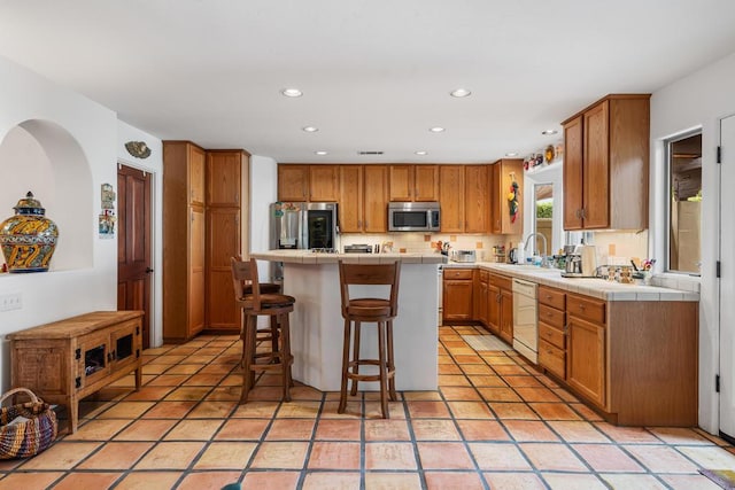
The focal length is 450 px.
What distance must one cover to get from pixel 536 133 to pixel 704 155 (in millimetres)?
1955

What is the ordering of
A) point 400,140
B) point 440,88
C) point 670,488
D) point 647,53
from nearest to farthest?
point 670,488 < point 647,53 < point 440,88 < point 400,140

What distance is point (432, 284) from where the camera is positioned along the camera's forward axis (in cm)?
350

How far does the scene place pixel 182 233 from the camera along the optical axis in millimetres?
5055

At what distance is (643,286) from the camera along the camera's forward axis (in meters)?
3.22

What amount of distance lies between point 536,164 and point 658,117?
234cm

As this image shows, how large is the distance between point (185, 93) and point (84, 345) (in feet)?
6.28

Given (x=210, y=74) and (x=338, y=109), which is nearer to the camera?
(x=210, y=74)

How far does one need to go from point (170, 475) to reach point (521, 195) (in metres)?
5.24

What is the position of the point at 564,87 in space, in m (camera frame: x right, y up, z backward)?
(1.43, 1.14, -3.29)

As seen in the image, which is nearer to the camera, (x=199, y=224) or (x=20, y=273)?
(x=20, y=273)

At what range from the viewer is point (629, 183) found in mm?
3441

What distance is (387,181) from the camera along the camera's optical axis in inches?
251

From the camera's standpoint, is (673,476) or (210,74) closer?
(673,476)

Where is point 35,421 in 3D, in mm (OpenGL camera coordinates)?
(-1820, -968, -2484)

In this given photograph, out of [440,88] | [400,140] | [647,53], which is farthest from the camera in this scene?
[400,140]

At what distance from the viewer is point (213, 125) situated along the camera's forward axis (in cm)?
438

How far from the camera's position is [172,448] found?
2586mm

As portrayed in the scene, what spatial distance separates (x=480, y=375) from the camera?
13.0 feet

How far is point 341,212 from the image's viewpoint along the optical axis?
6367 millimetres

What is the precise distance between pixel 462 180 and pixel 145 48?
4604mm

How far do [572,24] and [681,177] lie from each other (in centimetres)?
162

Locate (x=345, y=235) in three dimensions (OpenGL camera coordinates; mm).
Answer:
(-324, 133, -6574)
